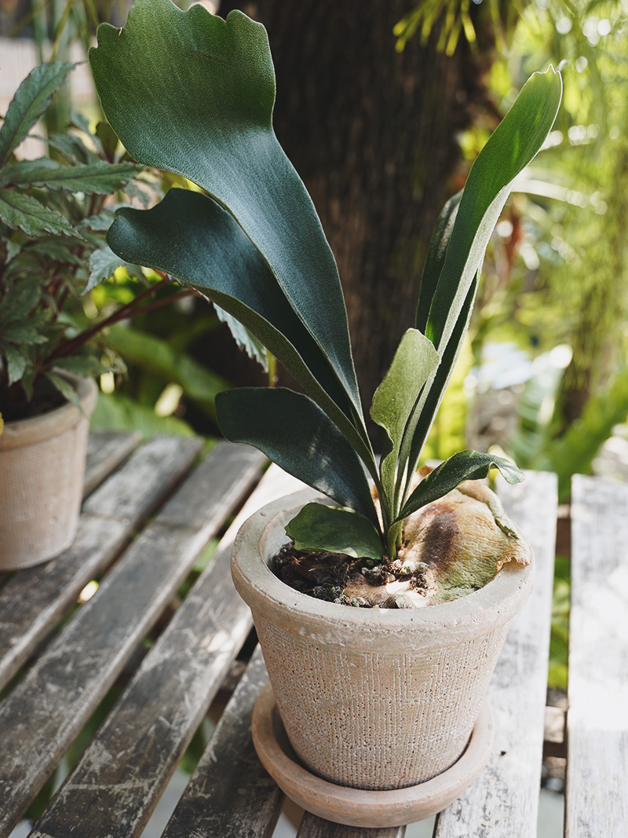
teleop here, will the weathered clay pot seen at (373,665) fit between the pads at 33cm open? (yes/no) yes
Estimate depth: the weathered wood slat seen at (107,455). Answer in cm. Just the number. 111.9
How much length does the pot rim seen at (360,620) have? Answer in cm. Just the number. 15.2
